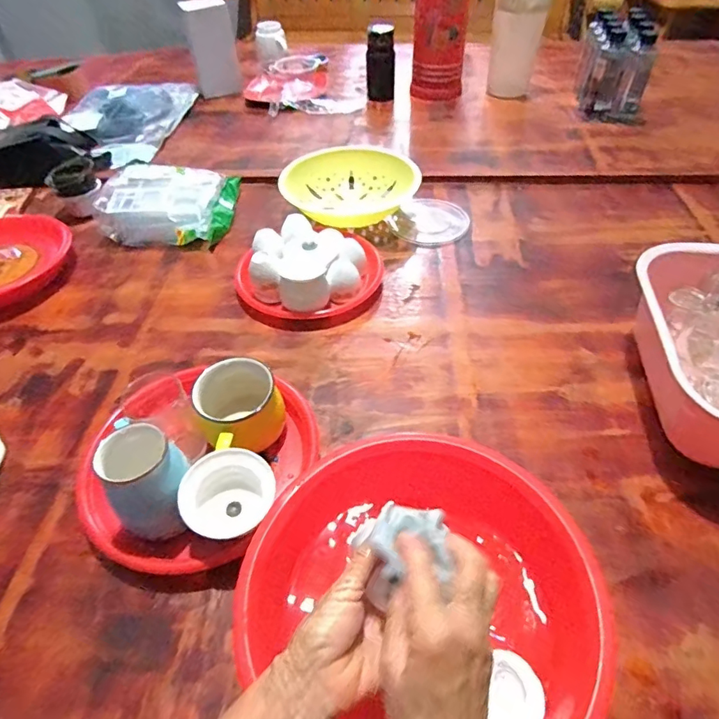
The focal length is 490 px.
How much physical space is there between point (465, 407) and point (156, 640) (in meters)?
0.405

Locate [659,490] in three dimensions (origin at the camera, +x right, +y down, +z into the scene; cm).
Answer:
(31.9, 13.9, 52.0)

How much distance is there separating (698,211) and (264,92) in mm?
1050

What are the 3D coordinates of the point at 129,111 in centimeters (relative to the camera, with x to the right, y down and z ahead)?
(-51.9, -56.0, 110.3)

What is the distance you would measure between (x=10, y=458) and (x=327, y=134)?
0.922m

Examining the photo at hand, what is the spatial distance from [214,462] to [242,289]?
341mm

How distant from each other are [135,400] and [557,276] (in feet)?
2.084

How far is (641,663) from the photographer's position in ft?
1.360

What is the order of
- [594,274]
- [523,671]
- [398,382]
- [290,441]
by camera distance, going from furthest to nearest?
[594,274] > [398,382] > [290,441] > [523,671]

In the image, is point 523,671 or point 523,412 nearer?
point 523,671

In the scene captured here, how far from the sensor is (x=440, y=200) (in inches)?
36.17

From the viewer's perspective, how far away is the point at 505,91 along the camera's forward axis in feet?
4.039

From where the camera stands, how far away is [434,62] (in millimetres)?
1185

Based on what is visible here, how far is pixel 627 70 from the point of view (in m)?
1.021

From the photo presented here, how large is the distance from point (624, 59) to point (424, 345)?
0.825m

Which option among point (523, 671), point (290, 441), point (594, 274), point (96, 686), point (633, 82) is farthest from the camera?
point (633, 82)

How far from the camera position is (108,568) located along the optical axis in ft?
1.615

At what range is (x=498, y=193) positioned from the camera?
943mm

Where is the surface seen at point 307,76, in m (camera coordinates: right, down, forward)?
(-0.141, -0.765, 1.323)

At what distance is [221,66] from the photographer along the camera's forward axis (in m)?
1.268

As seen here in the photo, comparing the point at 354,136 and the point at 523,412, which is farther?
the point at 354,136

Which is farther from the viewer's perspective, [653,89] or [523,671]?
[653,89]

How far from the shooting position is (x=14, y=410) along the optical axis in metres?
0.630
